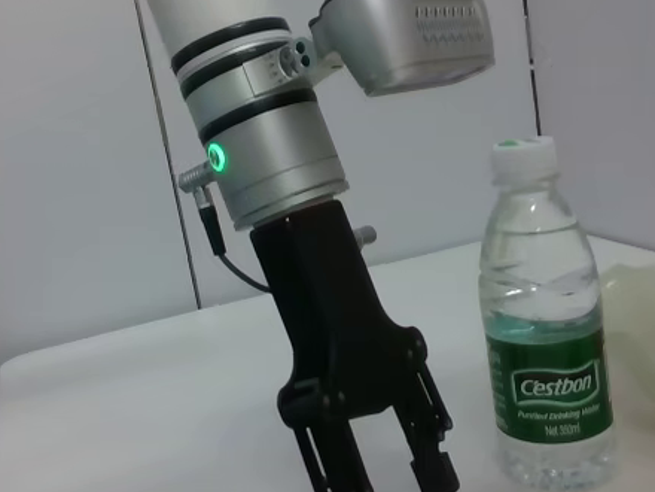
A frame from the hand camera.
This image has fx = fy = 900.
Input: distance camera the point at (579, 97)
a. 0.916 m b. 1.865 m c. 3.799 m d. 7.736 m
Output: a.
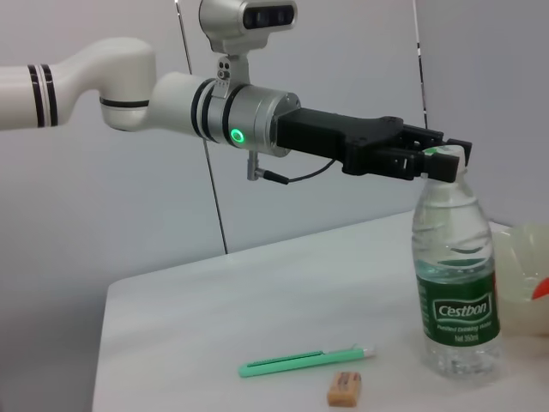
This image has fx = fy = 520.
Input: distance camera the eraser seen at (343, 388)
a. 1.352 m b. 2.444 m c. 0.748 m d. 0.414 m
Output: d.
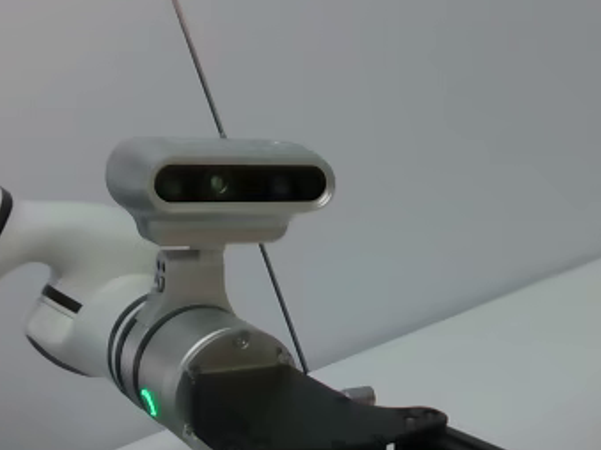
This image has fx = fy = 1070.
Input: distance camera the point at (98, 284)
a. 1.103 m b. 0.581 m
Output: b.
